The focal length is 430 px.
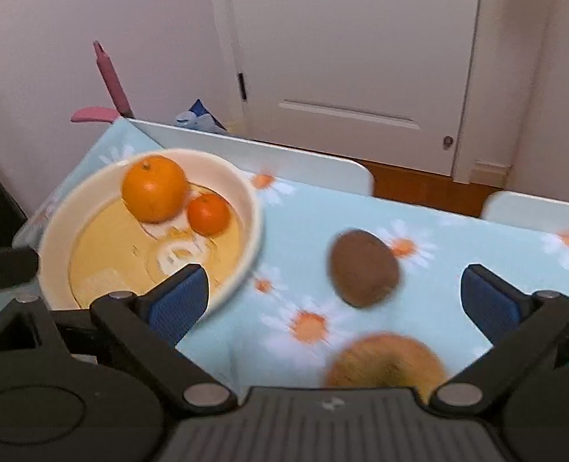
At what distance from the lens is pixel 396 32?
109.0 cm

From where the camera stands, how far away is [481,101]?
44.98 inches

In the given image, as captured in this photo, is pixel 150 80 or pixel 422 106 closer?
pixel 150 80

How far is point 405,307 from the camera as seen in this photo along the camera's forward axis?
31.0 centimetres

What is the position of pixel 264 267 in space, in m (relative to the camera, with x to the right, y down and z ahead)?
(-0.016, 0.030, 0.350)

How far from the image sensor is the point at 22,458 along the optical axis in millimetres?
44

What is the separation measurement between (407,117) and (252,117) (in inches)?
22.85

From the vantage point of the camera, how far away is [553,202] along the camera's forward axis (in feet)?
1.00

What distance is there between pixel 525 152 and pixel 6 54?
4.293 feet

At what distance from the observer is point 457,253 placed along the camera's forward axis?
33.2 cm

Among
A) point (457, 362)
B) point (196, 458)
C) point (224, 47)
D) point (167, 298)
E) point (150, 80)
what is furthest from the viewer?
point (224, 47)

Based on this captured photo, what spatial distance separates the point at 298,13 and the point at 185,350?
3.717ft

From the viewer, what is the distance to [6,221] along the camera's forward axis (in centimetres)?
60.8

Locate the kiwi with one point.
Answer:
(362, 268)

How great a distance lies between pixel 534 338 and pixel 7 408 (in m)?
0.09

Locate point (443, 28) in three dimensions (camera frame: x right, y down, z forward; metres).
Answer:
(0.429, -0.546, 1.020)

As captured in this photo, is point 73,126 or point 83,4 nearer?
point 83,4

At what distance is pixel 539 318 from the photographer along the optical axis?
0.251 feet
